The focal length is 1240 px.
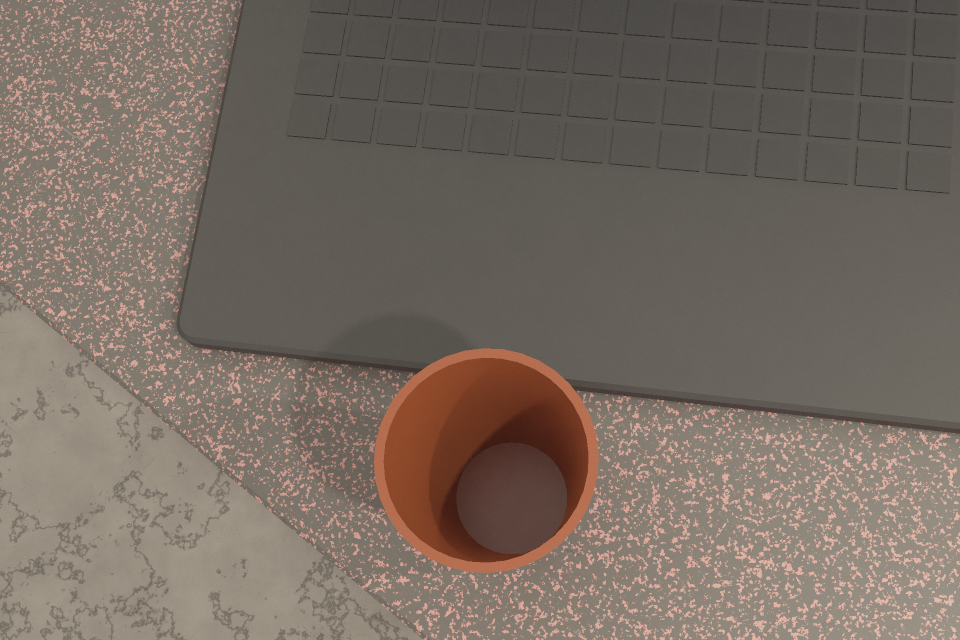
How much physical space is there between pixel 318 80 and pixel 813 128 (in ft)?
0.66

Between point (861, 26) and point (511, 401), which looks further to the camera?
point (861, 26)

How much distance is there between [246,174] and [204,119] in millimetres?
41

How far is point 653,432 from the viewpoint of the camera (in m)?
0.48

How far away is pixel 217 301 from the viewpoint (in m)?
0.50

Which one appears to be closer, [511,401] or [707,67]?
[511,401]

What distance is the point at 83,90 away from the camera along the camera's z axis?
54.2 cm

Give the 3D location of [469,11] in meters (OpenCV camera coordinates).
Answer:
(-0.004, -0.129, 0.517)

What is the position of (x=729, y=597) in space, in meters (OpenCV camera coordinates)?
(0.092, 0.102, 0.457)

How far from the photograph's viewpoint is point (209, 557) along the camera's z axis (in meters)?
1.21

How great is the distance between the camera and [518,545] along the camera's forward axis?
466 mm

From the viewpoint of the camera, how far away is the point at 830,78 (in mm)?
492

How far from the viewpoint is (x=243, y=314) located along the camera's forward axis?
19.44 inches

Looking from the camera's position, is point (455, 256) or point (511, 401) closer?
point (511, 401)

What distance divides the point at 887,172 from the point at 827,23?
0.221 ft

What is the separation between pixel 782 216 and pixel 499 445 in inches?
5.54

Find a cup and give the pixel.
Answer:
[486,460]

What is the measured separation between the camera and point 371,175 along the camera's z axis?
504 millimetres
